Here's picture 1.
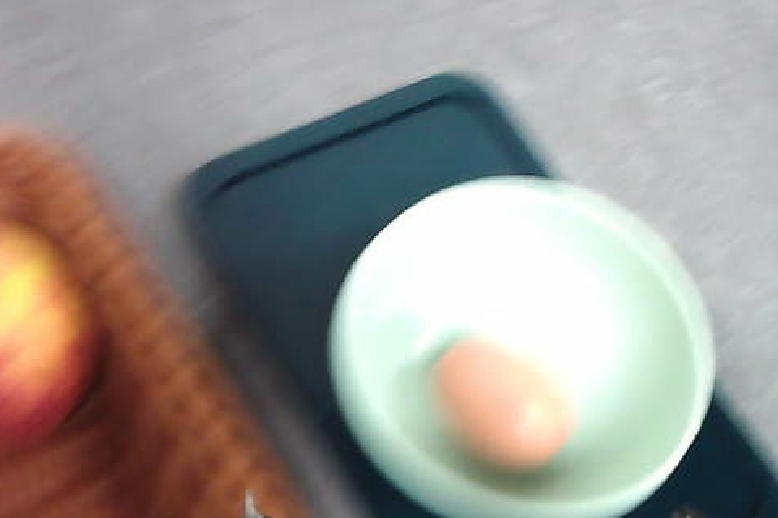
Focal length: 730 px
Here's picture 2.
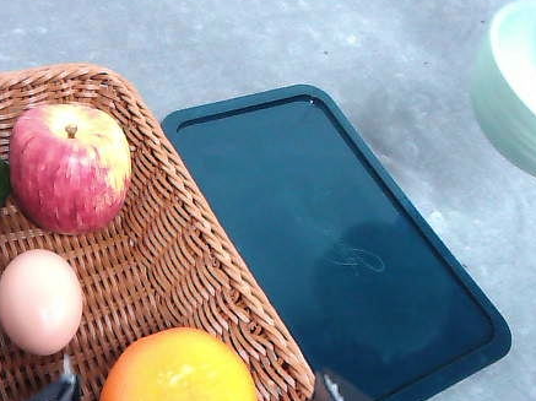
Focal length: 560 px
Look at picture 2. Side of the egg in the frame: left.
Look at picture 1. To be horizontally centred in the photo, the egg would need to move left.
